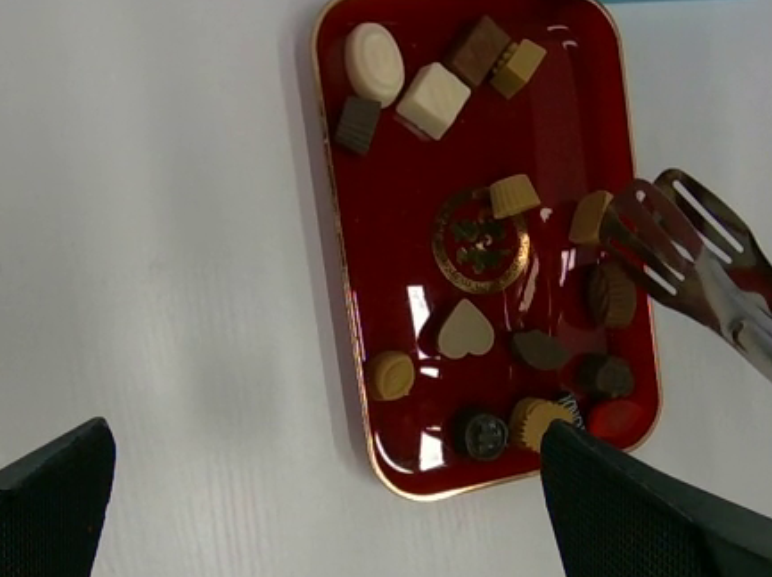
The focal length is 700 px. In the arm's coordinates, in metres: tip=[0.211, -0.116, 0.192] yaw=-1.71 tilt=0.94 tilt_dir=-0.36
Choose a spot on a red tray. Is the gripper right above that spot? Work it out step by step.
Red tray: at (560, 132)
Going straight down, the gripper lands at: (219, 404)
Offset right in the picture ≈ 0.176 m
Offset up in the picture ≈ 0.141 m
Picture right, in the arm's axes = (cos(yaw), sin(yaw)) = (cos(-1.71), sin(-1.71)) = (-0.139, -0.990)
Picture up, in the arm's axes = (-sin(yaw), cos(yaw)) = (0.990, -0.139)
Move = offset right × picture right + offset up × picture up = 0.176 × (-0.139, -0.990) + 0.141 × (0.990, -0.139) = (0.115, -0.194) m
New position = tip + move = (0.211, -0.116) + (0.115, -0.194) = (0.326, -0.310) m
Length of the move = √(0.115² + (-0.194)²) = 0.226 m
Lined up (within 0.02 m)? 0.226 ≥ 0.02, so no
